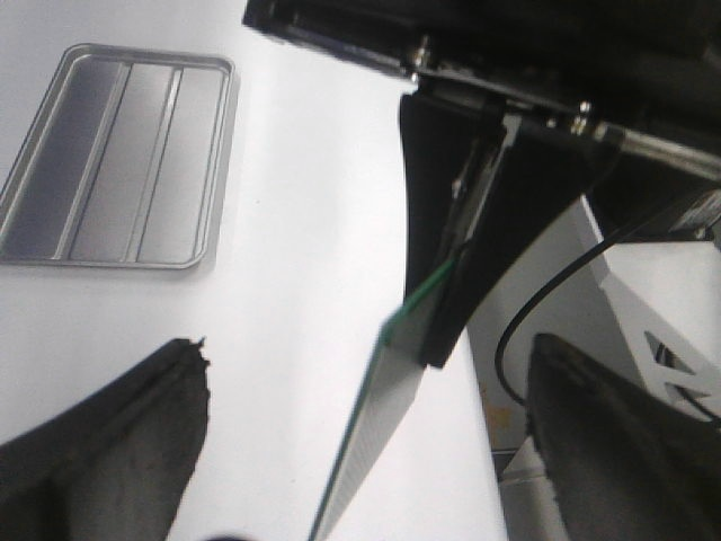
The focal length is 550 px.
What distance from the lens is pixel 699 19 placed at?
10.2 cm

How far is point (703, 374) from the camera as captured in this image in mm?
449

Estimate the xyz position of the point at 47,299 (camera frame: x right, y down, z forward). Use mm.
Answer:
(-204, 35, 362)

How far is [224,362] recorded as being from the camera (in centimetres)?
35.1

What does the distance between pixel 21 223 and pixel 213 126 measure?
0.530 feet

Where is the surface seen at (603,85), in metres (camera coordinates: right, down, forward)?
(0.049, -0.033, 0.113)

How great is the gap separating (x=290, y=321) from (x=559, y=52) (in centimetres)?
29.1

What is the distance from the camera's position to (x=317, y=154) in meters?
0.467

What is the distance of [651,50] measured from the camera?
0.348ft

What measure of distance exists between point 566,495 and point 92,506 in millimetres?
78

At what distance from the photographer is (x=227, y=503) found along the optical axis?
305 millimetres

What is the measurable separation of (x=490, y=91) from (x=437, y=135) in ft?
0.053

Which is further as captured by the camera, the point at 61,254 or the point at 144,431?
the point at 61,254

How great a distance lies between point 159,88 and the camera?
0.486 meters

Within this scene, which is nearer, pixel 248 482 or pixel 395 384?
pixel 395 384

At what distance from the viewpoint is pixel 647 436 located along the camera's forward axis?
7.2 centimetres

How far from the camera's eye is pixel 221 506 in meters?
0.304

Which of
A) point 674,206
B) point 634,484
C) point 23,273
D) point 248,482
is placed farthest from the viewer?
point 674,206

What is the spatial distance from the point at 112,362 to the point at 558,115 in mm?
315

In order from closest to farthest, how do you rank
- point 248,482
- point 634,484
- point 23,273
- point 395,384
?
point 634,484 → point 395,384 → point 248,482 → point 23,273

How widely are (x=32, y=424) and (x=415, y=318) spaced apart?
0.974 feet

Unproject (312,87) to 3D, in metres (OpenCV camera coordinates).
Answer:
(-0.046, -0.148, 0.518)

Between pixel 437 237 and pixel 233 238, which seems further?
pixel 233 238
